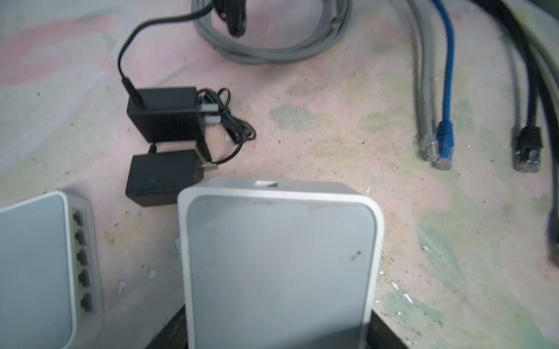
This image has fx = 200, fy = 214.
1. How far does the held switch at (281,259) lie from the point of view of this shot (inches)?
2.7
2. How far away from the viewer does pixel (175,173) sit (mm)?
151
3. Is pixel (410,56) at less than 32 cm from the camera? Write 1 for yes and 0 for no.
1
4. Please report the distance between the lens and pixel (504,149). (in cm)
19.3
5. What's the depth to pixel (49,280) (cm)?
13.2
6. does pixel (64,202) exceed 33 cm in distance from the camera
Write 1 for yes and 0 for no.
0
